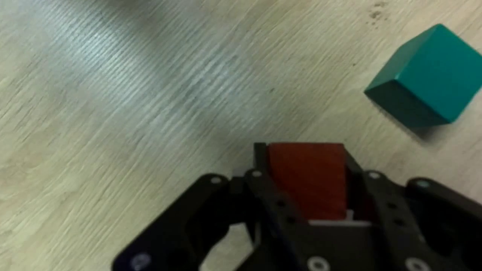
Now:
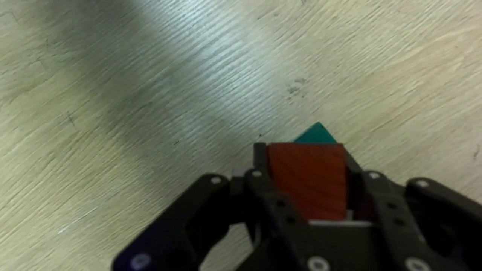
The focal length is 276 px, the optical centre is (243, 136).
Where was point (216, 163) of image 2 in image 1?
[312, 101]
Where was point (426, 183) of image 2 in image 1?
on the gripper
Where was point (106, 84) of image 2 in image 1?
[177, 46]
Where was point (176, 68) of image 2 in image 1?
[248, 15]
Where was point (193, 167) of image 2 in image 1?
[290, 110]
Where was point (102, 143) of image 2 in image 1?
[188, 107]
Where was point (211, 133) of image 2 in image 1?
[301, 72]
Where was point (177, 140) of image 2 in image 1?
[268, 87]
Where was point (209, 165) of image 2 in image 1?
[306, 104]
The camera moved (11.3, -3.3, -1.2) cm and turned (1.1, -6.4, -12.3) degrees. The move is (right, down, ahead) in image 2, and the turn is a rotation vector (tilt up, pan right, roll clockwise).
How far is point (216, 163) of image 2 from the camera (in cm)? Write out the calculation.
Match in image 1: (312, 101)
Lens distortion: small
With the camera's turn undone = (312, 101) rotated by (-1.1, 6.4, 12.3) degrees = (351, 125)
Shift in x = 351 - 216 = 135 px
Pixels from centre = 351 - 243 = 108 px
Depth = (focal length * move right - pixels from centre * move ahead) / shift = (276 * 11.3 - 108 * (-1.2)) / 135 = (3118.8 - (-129.6)) / 135 = 3248.4 / 135 = 24.1 cm
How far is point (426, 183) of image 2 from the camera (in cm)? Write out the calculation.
Match in image 1: it moves with the camera, so can't triangulate
Depth ≈ 11.8 cm
